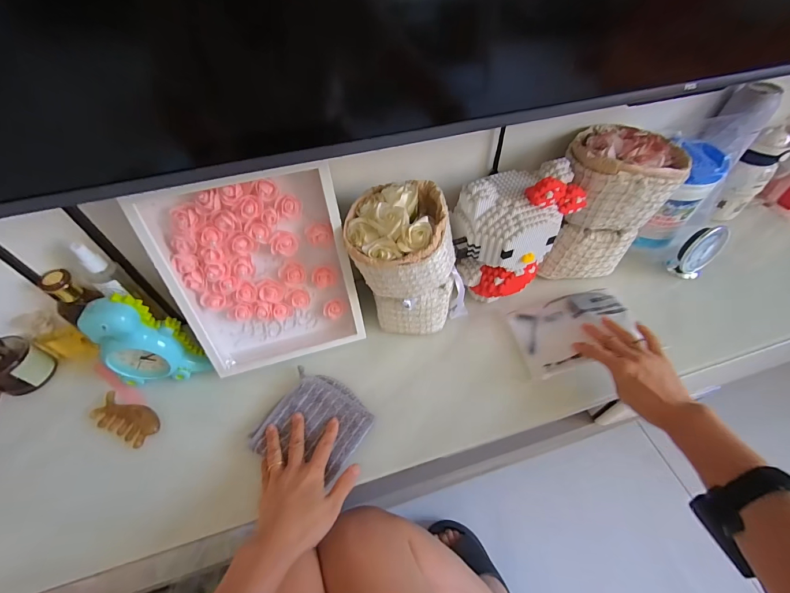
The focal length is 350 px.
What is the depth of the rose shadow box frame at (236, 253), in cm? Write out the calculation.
Opposite edges: (128, 222), (331, 175)
Actual size ≈ 28.2 cm
Apparent size = √((331 − 128)² + (222 − 175)²) = 208 px
Depth = focal length × actual size ÷ apparent size = 350 × 28.2 ÷ 208 = 47.5 cm
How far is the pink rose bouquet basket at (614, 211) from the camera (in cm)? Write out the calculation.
Opposite edges: (627, 125), (592, 278)
Actual size ≈ 24.8 cm
Apparent size = √((627 − 592)² + (278 − 125)²) = 157 px
Depth = focal length × actual size ÷ apparent size = 350 × 24.8 ÷ 157 = 55.3 cm
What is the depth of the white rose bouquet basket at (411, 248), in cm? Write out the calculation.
Opposite edges: (387, 183), (419, 335)
Actual size ≈ 22.6 cm
Apparent size = √((419 − 387)² + (335 − 183)²) = 155 px
Depth = focal length × actual size ÷ apparent size = 350 × 22.6 ÷ 155 = 51.0 cm
